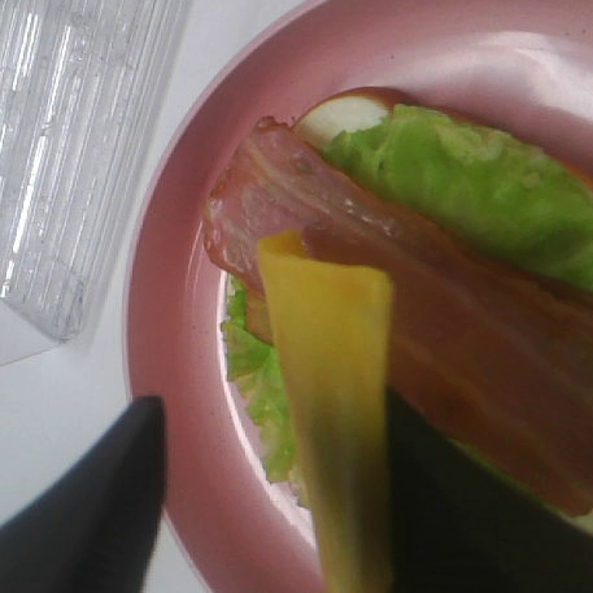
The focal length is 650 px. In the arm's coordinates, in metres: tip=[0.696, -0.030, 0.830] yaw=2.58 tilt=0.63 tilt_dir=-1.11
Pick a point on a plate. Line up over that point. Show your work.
Plate: pixel (548, 59)
Where the gripper would land: (405, 357)
Gap right in the picture ≈ 0.039 m
Gap up in the picture ≈ 0.082 m
Picture right, in the arm's axes = (cos(yaw), sin(yaw)) = (cos(2.58), sin(2.58)) = (-0.846, 0.533)
Picture up, in the arm's axes = (-sin(yaw), cos(yaw)) = (-0.533, -0.846)
Move = gap right * picture right + gap up * picture up = 0.039 * (-0.846, 0.533) + 0.082 * (-0.533, -0.846) = (-0.077, -0.049) m
Target = tip + move = (0.696, -0.030) + (-0.077, -0.049) = (0.619, -0.079) m
Distance to move = sqrt((-0.077)^2 + (-0.049)^2) = 0.091 m
Already lined up (within 0.02 m)? 0.091 >= 0.02, so no
